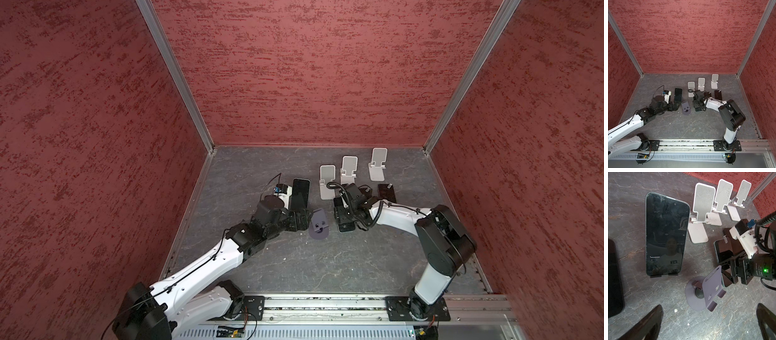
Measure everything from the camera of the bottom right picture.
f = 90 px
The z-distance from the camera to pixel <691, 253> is 30.4 cm.
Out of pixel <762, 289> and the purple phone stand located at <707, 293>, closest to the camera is the purple phone stand located at <707, 293>.
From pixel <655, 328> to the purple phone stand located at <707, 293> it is 11.7 cm.
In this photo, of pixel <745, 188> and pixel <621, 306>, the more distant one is pixel <745, 188>.
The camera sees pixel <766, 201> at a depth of 58.1 cm.
